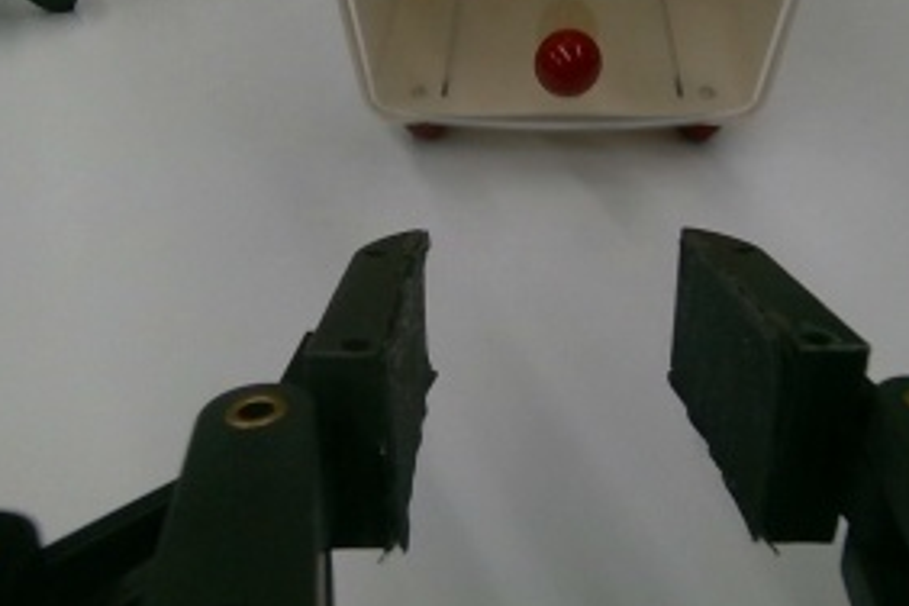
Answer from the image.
**Judging by the image, how wide do you think the red knob is in cm? No need to be exact.**
~2 centimeters

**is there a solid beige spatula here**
No

